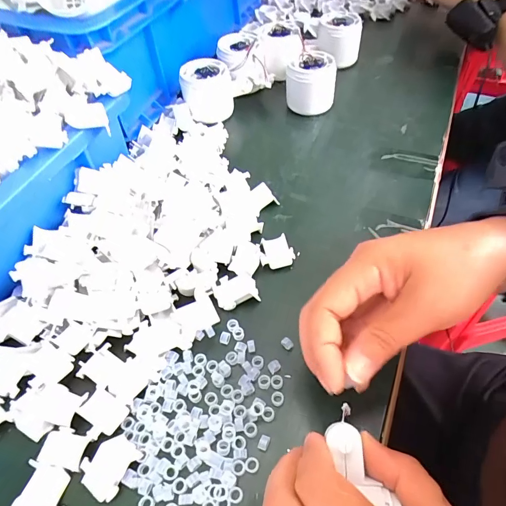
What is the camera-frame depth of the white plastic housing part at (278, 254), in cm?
32.2
